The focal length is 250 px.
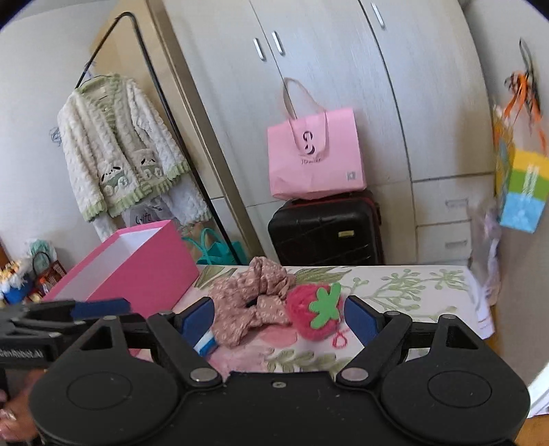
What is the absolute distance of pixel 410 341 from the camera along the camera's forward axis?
79mm

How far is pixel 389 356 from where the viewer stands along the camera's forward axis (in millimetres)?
63

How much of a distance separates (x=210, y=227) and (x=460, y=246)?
1261 mm

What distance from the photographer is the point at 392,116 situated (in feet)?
2.336

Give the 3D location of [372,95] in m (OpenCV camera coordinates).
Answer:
(0.308, -0.486, 0.697)

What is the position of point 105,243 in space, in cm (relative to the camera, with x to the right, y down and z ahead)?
(-36.1, 0.0, 44.5)

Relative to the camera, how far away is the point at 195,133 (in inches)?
44.03

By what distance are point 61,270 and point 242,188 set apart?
1154 millimetres

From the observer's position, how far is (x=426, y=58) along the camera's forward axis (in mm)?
550

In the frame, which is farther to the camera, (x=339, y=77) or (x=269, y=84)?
(x=269, y=84)

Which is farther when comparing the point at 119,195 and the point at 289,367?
the point at 119,195

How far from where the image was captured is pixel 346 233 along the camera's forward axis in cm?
75.7

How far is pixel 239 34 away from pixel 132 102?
597 millimetres

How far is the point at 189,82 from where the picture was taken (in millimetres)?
1034

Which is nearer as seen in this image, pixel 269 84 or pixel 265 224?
pixel 269 84

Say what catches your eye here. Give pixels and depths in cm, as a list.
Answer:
- worktop (395, 281): 27.4 cm
- floral scrunchie (252, 298): 28.2 cm

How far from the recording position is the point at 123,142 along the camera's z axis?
92.8 cm

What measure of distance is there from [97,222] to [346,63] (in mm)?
1154
